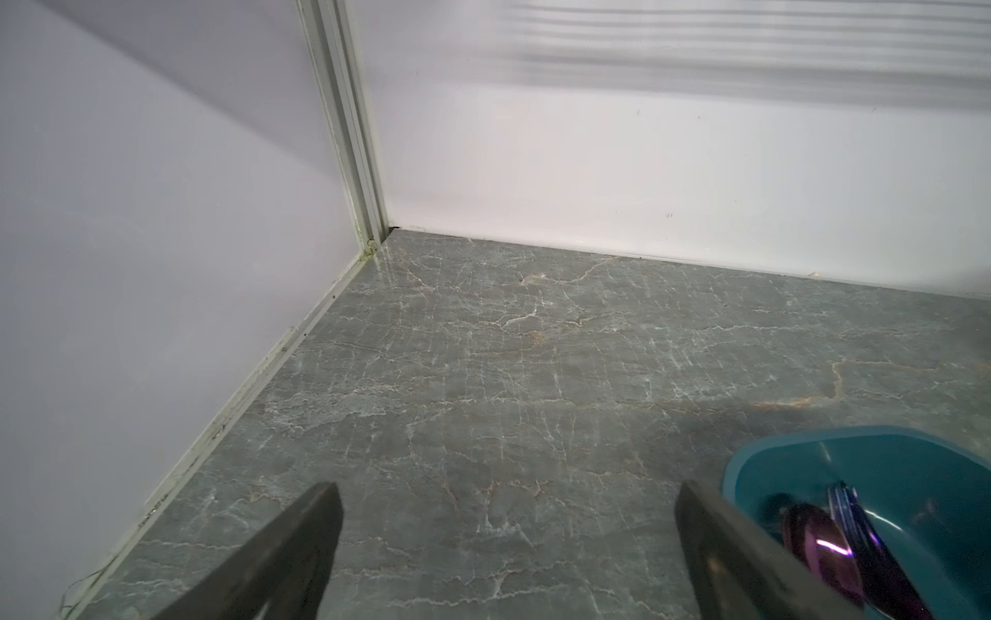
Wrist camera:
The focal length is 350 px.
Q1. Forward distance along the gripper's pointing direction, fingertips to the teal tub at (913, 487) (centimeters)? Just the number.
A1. 8

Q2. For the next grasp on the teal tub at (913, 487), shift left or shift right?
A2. right

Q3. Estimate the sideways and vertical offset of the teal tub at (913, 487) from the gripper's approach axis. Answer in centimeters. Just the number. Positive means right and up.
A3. 25, -10

